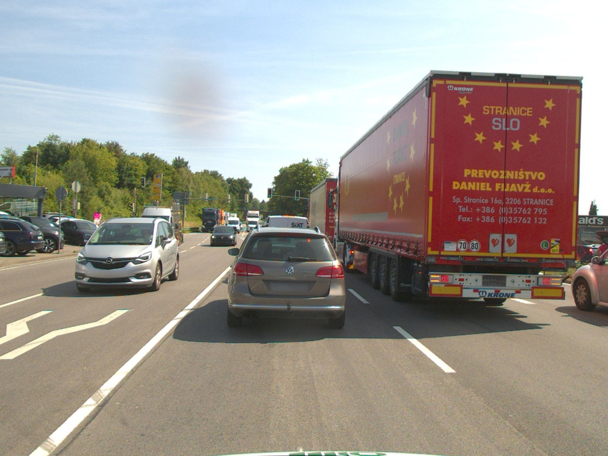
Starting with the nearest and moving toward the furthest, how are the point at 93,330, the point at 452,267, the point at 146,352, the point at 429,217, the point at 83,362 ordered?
the point at 83,362 < the point at 146,352 < the point at 93,330 < the point at 429,217 < the point at 452,267

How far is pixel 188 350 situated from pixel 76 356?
1267mm

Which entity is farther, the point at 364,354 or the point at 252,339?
the point at 252,339

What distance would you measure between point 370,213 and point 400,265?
399 cm

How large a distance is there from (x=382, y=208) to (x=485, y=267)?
2.83 m

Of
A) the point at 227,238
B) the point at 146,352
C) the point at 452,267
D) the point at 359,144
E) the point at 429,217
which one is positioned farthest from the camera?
the point at 227,238

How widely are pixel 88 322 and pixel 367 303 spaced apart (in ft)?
17.8

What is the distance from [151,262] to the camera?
14.1 m

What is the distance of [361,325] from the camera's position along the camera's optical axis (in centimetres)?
948

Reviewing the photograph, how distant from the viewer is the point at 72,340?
8.13 m

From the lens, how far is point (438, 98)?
33.3 ft

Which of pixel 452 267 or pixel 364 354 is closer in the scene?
pixel 364 354

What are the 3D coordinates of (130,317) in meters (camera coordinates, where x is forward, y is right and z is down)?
(10.14, -2.86, 1.40)

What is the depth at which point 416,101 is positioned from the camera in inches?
443

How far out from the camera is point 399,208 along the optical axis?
41.0 feet

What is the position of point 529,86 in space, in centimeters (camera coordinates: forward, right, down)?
(1015, 374, -223)

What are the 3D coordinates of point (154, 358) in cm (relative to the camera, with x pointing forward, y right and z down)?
(691, -168, 139)

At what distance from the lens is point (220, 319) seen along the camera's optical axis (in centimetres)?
962

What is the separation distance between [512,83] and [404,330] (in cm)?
431

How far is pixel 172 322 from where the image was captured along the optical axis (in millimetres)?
9442

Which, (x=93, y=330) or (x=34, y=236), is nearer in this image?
(x=93, y=330)

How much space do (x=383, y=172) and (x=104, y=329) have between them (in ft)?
25.7

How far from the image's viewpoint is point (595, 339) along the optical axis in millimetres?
8724
